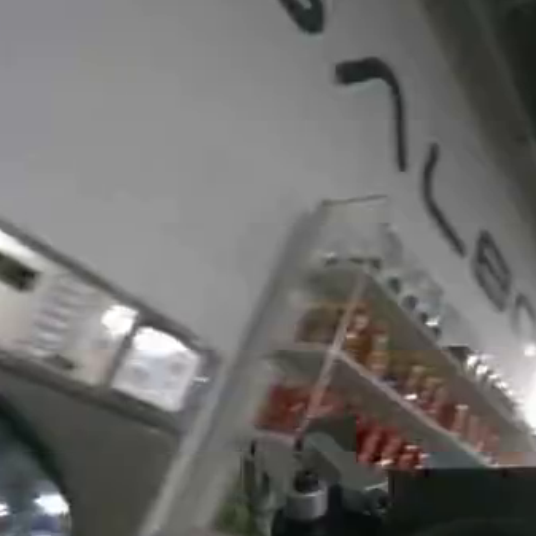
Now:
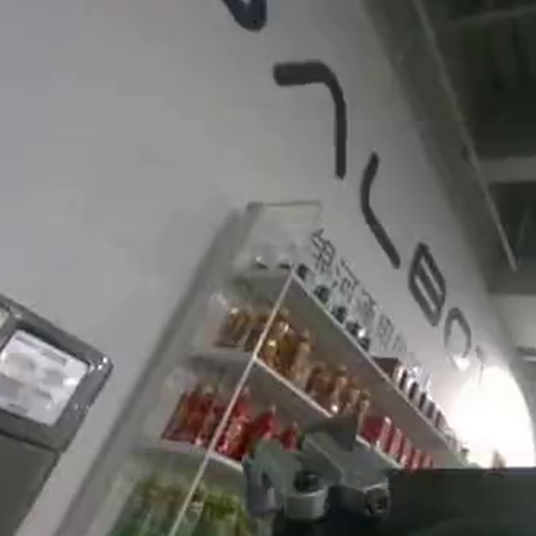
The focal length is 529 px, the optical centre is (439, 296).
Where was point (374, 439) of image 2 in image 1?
[452, 426]
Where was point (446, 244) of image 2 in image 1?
[508, 229]
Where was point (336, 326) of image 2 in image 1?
[407, 318]
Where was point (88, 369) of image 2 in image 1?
[203, 360]
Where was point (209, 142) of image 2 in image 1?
[279, 145]
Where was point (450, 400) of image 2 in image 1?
[519, 386]
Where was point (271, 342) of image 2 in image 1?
[349, 335]
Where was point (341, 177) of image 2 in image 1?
[402, 170]
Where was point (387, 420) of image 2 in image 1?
[461, 408]
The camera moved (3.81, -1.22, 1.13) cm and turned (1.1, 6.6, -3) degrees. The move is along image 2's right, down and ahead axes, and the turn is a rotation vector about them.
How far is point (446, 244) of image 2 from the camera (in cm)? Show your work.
In image 1: (508, 229)
Lens distortion: small
With the camera's turn undone = (508, 229) rotated by (-1.1, -6.6, 3) degrees = (450, 242)
Shift in x = 450 − 446 = 4 px, too small to triangulate
Estimated depth ≈ 411.6 cm
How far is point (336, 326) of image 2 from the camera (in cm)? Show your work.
In image 1: (407, 318)
Lens distortion: small
With the camera's turn undone = (407, 318) rotated by (-1.1, -6.6, 3) degrees = (344, 325)
Shift in x = 344 − 336 = 8 px, too small to triangulate
Estimated depth ≈ 216.6 cm
